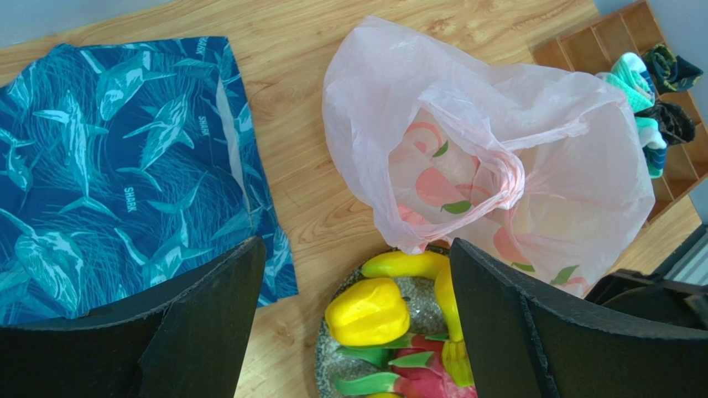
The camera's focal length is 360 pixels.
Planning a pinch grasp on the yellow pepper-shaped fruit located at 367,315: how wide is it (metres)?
0.088

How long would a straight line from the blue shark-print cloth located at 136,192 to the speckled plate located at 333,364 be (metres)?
0.292

